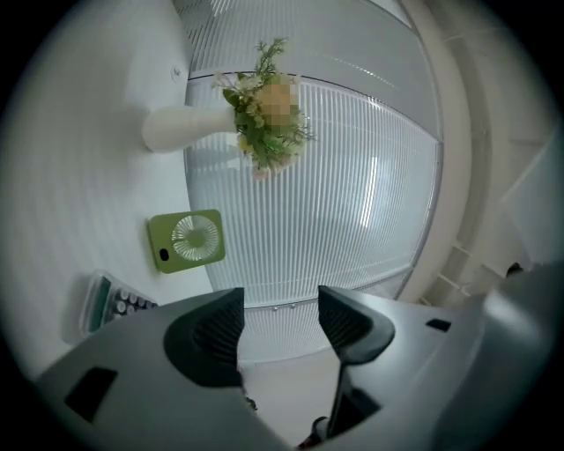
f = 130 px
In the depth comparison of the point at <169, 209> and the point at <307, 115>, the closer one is the point at <169, 209>.
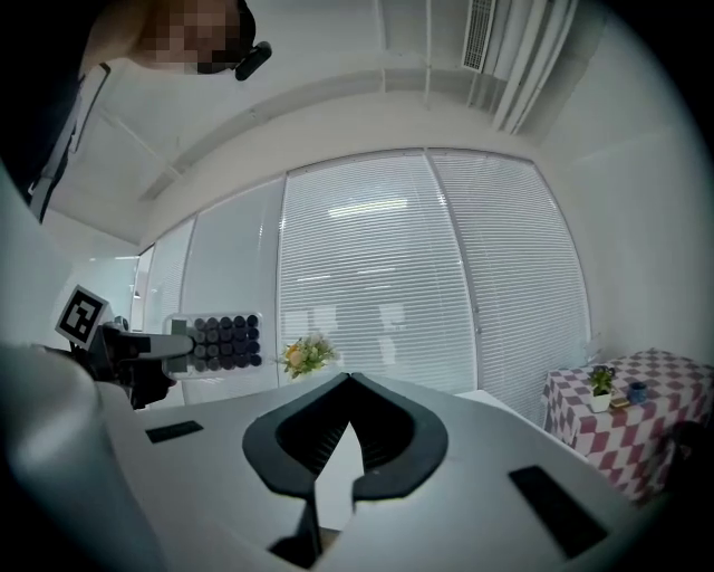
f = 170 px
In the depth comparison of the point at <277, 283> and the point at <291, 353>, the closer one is the point at <291, 353>.
